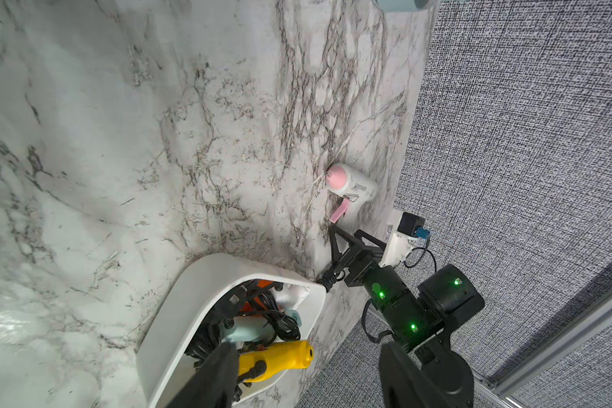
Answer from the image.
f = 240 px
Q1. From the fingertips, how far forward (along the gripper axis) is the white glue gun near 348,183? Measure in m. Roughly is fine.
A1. about 0.26 m

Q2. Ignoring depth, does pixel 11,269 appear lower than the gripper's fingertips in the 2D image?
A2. no

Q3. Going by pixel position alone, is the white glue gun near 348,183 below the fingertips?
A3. no

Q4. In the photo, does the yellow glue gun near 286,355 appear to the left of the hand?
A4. yes

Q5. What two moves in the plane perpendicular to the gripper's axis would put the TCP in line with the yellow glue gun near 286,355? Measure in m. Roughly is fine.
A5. left by 0.02 m and down by 0.16 m

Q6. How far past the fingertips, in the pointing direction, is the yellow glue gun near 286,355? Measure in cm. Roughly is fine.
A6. about 11 cm

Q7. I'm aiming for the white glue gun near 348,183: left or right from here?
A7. right

